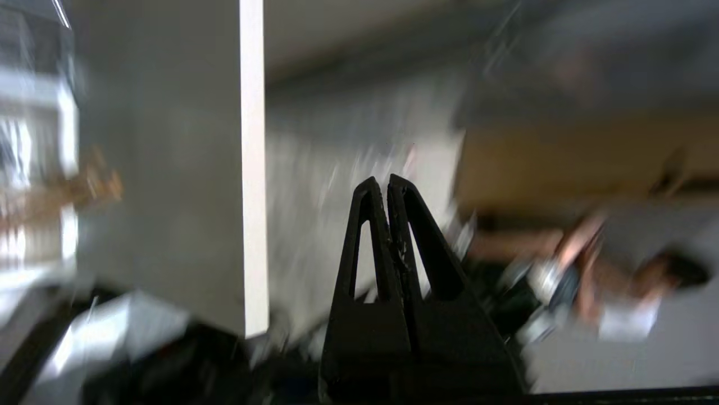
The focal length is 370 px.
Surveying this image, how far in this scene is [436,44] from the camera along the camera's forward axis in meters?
0.580

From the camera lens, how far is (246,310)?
0.838 ft
